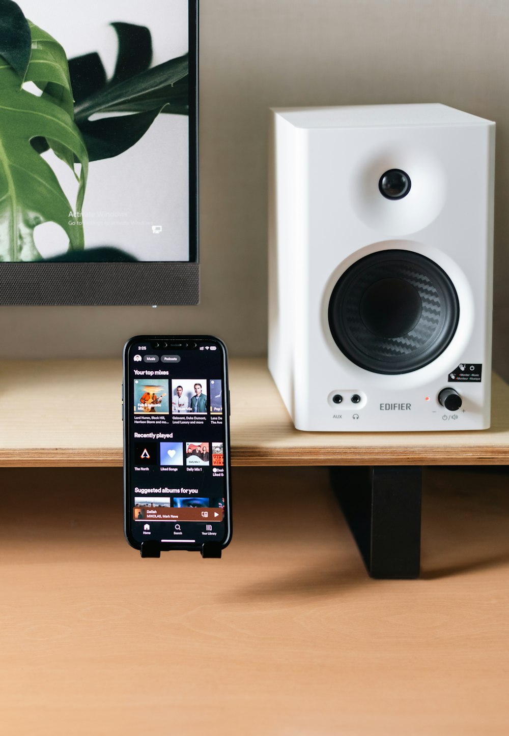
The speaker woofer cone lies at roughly 81.8cm from the camera.
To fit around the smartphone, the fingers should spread 7.6cm.
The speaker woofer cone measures 9.5cm across.
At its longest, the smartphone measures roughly 15.5cm.
